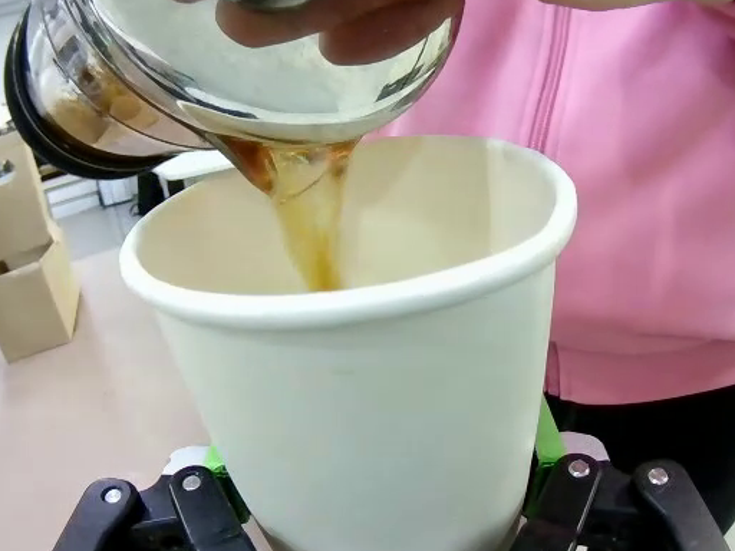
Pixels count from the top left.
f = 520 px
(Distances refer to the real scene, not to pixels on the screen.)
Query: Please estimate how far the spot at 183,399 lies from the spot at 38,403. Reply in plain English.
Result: About 14.5 cm apart.
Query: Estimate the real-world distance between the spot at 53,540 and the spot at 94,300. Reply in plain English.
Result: My estimate is 39.3 cm.
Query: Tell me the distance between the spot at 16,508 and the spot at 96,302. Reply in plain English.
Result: About 34.9 cm.
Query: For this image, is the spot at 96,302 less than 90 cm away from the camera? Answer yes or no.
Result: Yes.
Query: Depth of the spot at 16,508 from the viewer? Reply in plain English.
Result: That's 26.4 cm.
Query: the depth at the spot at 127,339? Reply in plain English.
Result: Somewhere near 47.5 cm.
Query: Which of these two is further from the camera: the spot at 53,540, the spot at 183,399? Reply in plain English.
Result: The spot at 183,399 is further.
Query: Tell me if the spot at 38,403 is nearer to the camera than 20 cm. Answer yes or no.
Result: No.
